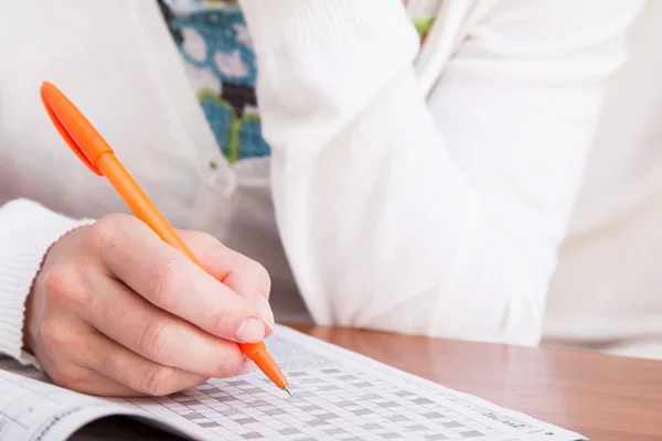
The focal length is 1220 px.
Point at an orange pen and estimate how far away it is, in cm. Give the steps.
Position in the image: (131, 196)
Endpoints: (43, 84), (290, 395)
Size in pixels = √((290 - 43)² + (395 - 84)²) = 397 px
True size ≈ 13.7 cm
Distance from the camera = focal length · true size / size in pixels = 1220 · 13.7 / 397 = 42.1 cm
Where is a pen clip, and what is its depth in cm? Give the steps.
Position in the image: (74, 127)
Endpoints: (42, 84), (103, 174)
Size in pixels = √((103 - 42)² + (174 - 84)²) = 109 px
True size ≈ 3.8 cm
Distance from the camera = focal length · true size / size in pixels = 1220 · 3.8 / 109 = 42.5 cm
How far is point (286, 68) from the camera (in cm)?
52.2
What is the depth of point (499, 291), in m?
0.570
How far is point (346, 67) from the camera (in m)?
0.518
